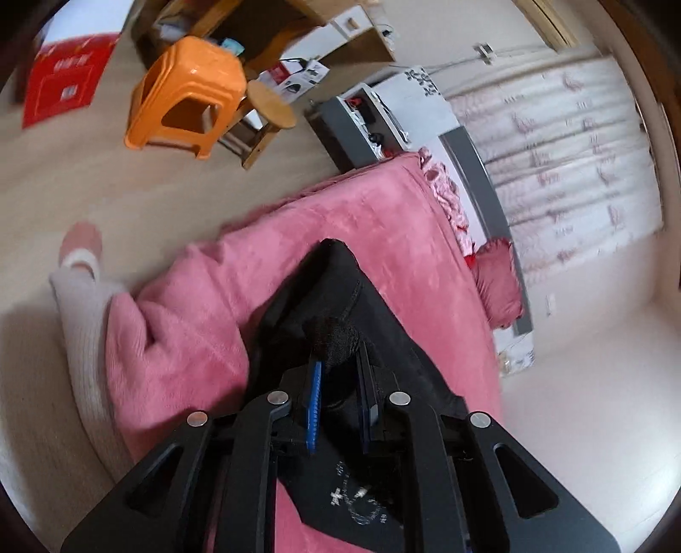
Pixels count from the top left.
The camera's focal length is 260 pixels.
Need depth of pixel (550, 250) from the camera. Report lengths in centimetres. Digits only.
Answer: 162.9
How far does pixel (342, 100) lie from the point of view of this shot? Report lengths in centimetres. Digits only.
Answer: 137.0
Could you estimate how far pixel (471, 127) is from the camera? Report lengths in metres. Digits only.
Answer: 1.440
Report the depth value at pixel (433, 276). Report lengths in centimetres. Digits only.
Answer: 57.0
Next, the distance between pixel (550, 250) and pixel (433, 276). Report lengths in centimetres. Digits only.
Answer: 185.0
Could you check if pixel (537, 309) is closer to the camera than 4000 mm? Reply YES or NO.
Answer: YES
